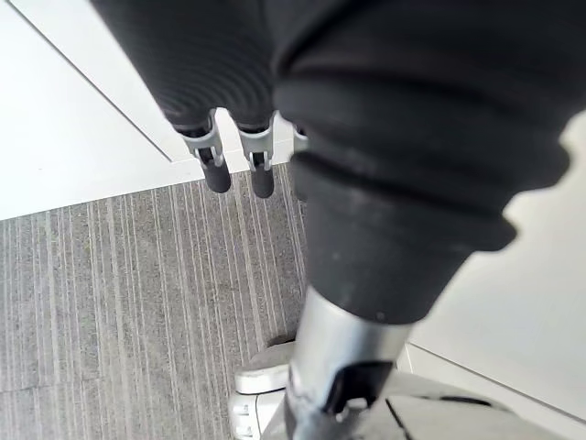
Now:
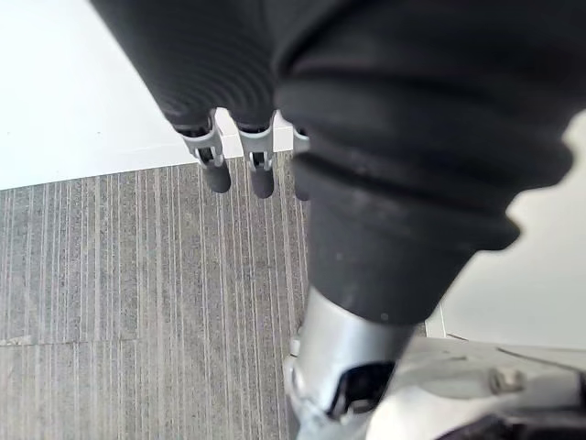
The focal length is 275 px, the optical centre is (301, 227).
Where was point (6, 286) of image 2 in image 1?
out of view
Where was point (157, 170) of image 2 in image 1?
[109, 200]
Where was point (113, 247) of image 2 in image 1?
[67, 284]
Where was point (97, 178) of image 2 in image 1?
[47, 212]
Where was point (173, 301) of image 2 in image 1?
[135, 334]
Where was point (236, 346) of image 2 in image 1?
[205, 375]
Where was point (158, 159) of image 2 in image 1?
[111, 189]
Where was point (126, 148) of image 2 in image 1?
[72, 180]
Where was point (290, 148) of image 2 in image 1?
[245, 167]
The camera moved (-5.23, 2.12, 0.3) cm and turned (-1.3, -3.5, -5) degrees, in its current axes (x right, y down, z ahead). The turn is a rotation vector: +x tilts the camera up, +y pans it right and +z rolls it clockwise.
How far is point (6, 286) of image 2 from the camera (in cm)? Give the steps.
Match in image 1: out of view, so can't triangulate
Estimated depth ≈ 65.3 cm
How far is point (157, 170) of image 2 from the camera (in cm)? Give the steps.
Match in image 1: (109, 200)
Lens distortion: small
With the camera's turn undone = (109, 200) rotated by (1.3, 3.5, 5) degrees = (136, 180)
Parallax in x = 136 − 157 = -21 px
Pixels from centre = 136 − 301 = -165 px
Depth = (focal length × move right − pixels from centre × move ahead) / parallax = (275 × (-5.23) − (-165) × 0.3) / (-21) = (-1438.25 − (-49.5)) / (-21) = -1388.75 / (-21) = 66.1 cm
